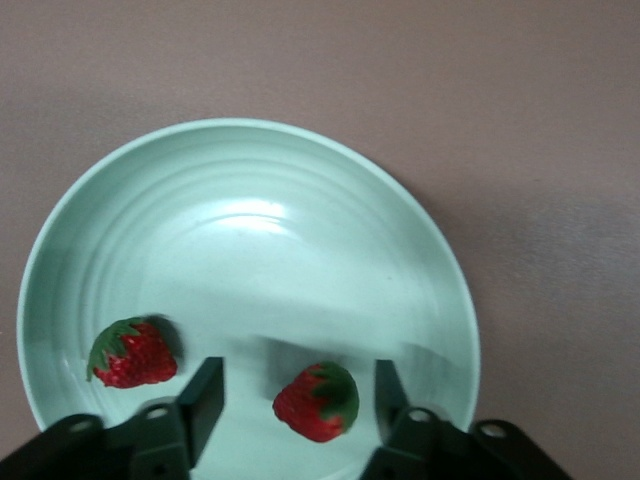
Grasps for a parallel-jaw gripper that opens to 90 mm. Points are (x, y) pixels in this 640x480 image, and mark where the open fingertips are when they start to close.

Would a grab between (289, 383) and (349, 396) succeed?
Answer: No

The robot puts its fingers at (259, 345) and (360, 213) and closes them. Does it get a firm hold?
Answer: No

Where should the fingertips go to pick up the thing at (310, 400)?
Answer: [[257, 375], [382, 405]]

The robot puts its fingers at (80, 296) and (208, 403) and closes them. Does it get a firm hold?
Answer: No

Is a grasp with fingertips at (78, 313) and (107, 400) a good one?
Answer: No

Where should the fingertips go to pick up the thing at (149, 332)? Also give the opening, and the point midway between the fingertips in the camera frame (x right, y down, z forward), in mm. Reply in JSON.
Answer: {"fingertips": [[138, 395], [151, 298]], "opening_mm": 50, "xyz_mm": [-84, 49, 182]}

